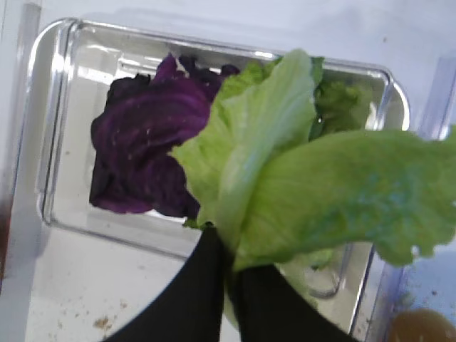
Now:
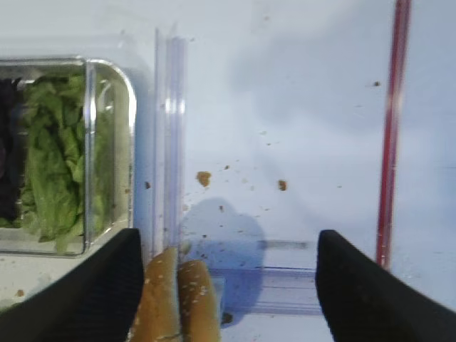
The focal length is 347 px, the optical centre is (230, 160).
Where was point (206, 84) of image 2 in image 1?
out of view
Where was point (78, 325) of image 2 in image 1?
on the gripper
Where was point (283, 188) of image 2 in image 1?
out of view
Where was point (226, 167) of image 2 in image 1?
out of view
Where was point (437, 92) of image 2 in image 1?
out of view
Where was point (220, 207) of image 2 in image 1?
out of view
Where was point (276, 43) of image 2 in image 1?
out of view
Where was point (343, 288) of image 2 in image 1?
on the gripper
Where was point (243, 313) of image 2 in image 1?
out of view
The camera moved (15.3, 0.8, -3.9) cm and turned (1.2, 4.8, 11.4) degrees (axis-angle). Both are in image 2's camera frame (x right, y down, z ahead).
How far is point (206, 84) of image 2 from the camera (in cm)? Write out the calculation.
Same point in image 1: out of view, so can't triangulate
Depth ≈ 27.4 cm
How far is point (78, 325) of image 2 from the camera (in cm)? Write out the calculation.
Same point in image 1: it moves with the camera, so can't triangulate
Depth ≈ 7.4 cm
